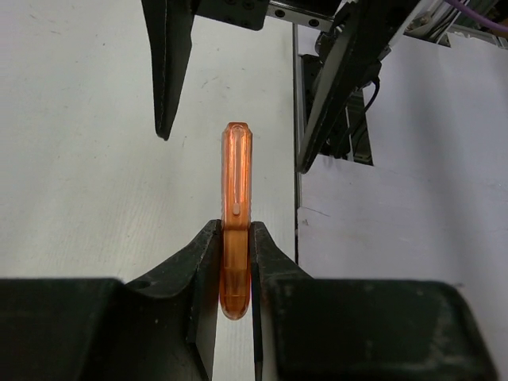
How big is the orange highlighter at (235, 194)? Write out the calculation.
True size ≈ 8.5 cm
Edges: (234, 319), (237, 122)
Apparent size = sqrt((237 - 234)^2 + (319 - 122)^2) = 197 px
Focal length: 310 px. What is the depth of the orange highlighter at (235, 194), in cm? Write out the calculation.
Depth = focal length * true size / apparent size = 310 * 8.5 / 197 = 13.4 cm
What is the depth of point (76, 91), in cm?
41.9
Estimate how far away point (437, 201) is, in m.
0.48
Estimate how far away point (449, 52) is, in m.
0.67
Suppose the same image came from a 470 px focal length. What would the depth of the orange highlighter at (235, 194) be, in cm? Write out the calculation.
Depth = focal length * true size / apparent size = 470 * 8.5 / 197 = 20.3 cm
